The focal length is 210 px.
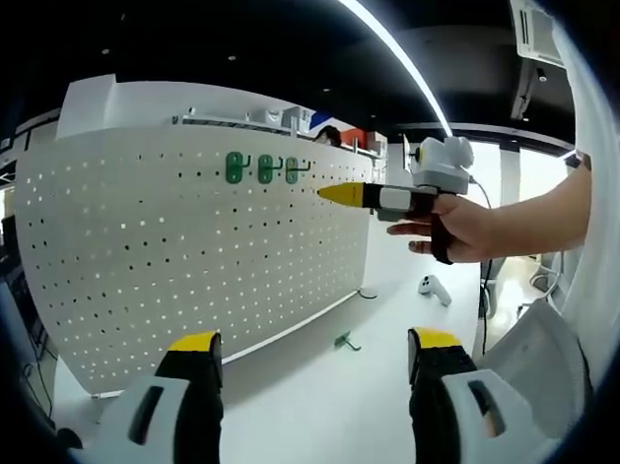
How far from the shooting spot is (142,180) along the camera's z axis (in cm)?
17.8

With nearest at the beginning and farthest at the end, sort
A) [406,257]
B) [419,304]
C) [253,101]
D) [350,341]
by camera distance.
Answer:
[350,341] < [419,304] < [406,257] < [253,101]

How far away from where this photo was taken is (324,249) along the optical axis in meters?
0.431

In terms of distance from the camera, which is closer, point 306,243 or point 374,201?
point 374,201

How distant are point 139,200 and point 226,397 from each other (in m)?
0.297

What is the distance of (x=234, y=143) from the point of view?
0.254 metres

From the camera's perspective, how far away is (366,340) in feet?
1.220

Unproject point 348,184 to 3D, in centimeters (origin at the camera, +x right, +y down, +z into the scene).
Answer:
(4.0, -4.9, 21.1)

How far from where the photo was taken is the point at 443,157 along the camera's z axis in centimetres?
19.6

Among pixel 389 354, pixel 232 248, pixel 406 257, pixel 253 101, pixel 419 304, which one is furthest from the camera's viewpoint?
pixel 253 101

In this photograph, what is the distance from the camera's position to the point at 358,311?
477 mm

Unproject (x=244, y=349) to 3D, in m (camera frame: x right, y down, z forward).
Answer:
(-0.119, 0.212, 0.323)

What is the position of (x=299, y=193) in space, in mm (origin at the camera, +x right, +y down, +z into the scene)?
(-19, -66, 355)

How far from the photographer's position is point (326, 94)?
3.036 m

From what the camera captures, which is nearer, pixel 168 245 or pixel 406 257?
pixel 168 245

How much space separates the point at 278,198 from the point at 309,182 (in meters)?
0.072

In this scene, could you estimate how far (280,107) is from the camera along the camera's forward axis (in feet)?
9.613

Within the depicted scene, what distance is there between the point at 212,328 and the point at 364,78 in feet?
11.868

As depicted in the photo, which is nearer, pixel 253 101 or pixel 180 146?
pixel 180 146

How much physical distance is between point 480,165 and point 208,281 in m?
6.007

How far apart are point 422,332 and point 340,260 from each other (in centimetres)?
38.8

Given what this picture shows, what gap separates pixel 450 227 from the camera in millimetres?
198

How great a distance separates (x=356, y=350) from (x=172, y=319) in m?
0.321
